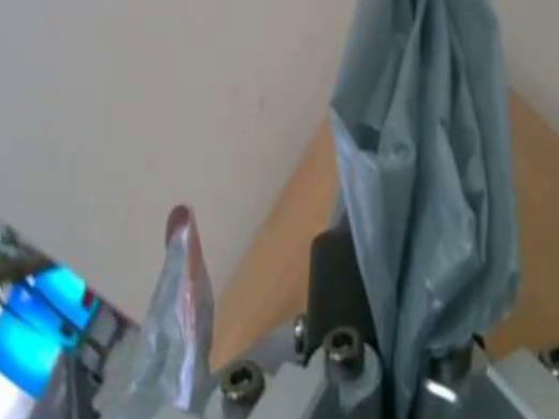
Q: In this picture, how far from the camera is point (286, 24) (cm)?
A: About 47.2 cm
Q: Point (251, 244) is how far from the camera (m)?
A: About 0.553 m
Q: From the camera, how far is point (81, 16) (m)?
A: About 0.505 m
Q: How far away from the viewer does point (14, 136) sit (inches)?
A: About 22.4 in
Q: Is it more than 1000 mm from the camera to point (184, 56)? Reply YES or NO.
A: NO
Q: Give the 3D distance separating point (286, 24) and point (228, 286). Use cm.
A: About 21.7 cm
